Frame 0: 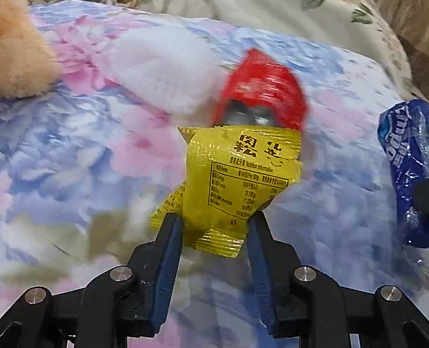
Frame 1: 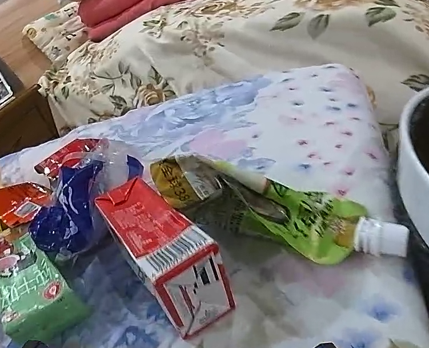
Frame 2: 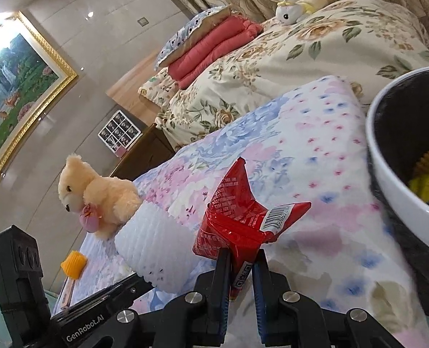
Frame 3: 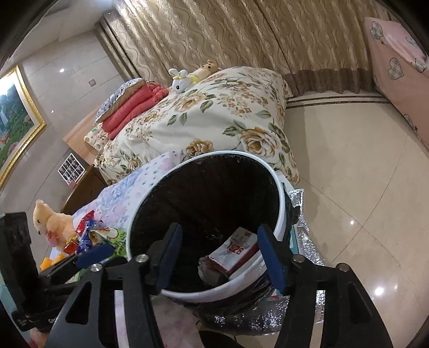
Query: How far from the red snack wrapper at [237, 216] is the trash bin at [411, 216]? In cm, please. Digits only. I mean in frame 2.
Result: 10.2
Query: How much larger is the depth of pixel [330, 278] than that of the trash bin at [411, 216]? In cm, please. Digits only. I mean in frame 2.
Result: 3.4
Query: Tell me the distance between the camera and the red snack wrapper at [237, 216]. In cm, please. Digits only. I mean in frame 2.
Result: 13.0
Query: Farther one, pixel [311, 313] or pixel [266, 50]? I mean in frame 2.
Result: pixel [266, 50]
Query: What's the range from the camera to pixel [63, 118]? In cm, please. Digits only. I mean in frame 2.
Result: 134.3
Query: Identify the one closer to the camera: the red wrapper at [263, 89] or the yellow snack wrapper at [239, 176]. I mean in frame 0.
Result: yellow snack wrapper
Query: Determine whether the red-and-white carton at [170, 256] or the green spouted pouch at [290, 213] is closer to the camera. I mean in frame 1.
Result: red-and-white carton
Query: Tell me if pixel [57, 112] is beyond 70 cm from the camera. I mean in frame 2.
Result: Yes
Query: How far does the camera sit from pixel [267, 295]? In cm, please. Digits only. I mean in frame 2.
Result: 7.1
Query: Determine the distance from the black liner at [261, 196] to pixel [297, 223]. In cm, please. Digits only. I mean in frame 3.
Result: 28.6
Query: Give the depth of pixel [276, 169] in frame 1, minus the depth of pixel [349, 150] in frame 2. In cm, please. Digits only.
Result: 6.7
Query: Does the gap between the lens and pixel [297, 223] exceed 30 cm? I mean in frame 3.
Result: Yes
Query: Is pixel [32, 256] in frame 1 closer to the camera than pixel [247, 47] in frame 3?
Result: Yes
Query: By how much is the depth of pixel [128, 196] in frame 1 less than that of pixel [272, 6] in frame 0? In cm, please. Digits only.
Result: 41.5
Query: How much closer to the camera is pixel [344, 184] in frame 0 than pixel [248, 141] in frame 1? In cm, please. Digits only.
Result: 9.3
